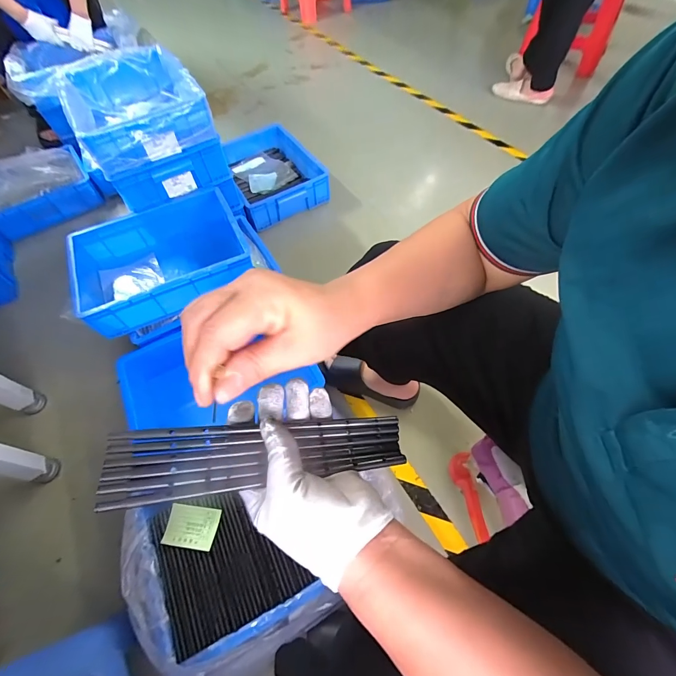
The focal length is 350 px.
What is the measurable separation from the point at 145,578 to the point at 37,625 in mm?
282

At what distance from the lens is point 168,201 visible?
3.138 ft

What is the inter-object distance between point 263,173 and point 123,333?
0.786 metres

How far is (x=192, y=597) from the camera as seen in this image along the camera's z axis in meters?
0.551

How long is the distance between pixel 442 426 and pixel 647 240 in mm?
634

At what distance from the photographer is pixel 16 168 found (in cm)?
123.1

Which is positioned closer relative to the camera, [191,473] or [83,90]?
[191,473]

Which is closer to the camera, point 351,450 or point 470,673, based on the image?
point 470,673

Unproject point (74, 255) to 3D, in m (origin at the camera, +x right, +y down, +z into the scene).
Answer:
(-0.669, -0.210, 0.880)

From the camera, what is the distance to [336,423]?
0.289 metres

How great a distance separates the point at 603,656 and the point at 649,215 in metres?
0.337

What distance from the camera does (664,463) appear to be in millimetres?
170

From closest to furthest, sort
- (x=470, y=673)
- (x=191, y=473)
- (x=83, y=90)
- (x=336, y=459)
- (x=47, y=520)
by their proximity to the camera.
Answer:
(x=470, y=673), (x=191, y=473), (x=336, y=459), (x=47, y=520), (x=83, y=90)

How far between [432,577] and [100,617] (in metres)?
0.752

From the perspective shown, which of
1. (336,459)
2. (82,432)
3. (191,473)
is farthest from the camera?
(82,432)

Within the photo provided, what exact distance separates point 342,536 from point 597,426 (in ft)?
0.581

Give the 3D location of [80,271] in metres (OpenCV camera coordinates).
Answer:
(-0.649, -0.167, 0.873)

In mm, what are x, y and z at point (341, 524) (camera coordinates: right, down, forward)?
(2, 118, 219)

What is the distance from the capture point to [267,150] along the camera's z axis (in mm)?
1359

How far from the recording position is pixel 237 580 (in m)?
0.563

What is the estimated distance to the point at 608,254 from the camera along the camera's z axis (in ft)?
0.696

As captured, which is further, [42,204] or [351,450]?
[42,204]

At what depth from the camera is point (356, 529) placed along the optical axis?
0.220 meters
